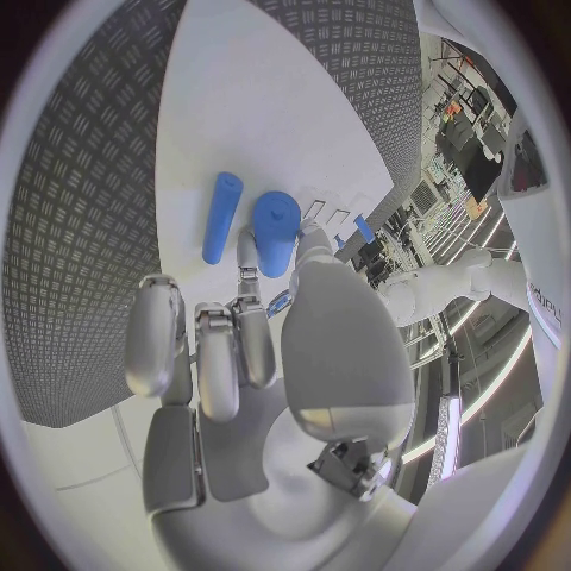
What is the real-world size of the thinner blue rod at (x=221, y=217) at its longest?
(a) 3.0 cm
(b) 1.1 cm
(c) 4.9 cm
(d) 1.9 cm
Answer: c
